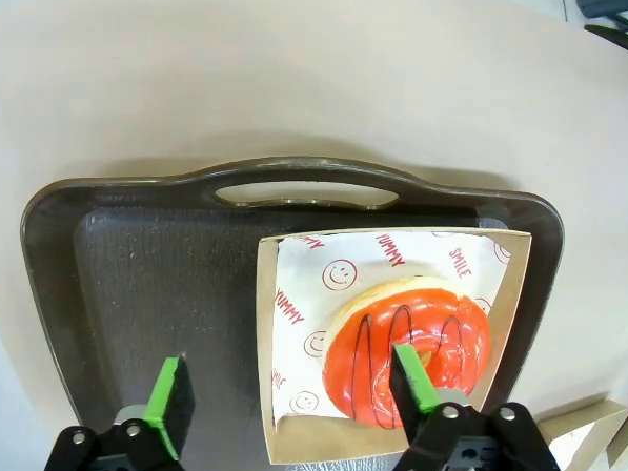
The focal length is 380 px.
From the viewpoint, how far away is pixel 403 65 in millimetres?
174

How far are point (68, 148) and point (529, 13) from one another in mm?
264

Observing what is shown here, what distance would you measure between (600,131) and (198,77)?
24.9cm

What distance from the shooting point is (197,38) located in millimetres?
158

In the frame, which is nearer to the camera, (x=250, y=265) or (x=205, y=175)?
(x=205, y=175)

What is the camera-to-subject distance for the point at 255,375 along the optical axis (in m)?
0.222

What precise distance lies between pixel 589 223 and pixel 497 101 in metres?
0.120

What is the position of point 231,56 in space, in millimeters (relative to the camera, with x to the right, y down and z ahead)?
(-38, -84, 163)

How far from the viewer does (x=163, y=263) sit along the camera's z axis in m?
0.191

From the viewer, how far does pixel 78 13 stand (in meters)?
0.142

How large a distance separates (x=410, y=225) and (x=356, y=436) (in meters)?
0.135

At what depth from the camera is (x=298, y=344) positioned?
203mm

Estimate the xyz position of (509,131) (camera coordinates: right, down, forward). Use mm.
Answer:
(111, -59, 192)

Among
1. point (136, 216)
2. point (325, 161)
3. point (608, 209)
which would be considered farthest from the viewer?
point (608, 209)

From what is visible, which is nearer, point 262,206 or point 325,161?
point 325,161

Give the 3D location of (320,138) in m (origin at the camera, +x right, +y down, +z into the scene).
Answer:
(0.003, -0.047, 0.181)

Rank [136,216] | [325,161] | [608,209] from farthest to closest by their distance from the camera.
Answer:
[608,209] → [136,216] → [325,161]

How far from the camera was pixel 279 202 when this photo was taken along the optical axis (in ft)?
0.599

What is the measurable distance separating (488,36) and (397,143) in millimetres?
82

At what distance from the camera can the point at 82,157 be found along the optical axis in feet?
0.549

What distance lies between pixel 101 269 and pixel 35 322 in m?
0.072

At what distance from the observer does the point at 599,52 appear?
0.179m
